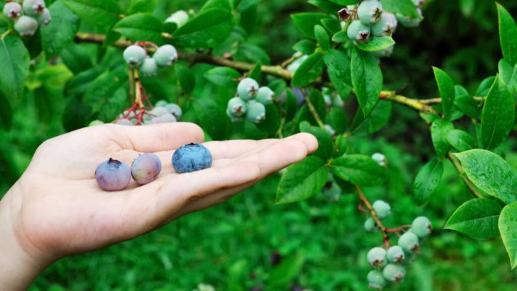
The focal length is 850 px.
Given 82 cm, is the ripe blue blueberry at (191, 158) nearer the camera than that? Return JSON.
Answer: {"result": true}
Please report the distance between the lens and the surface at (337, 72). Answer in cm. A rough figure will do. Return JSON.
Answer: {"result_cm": 47}
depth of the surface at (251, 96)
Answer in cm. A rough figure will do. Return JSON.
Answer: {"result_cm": 49}
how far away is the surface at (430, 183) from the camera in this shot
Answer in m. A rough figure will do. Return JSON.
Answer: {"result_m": 0.48}
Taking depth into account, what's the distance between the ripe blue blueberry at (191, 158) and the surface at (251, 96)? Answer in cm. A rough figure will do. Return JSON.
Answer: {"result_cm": 6}
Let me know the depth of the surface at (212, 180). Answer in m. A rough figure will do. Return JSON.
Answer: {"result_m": 0.42}
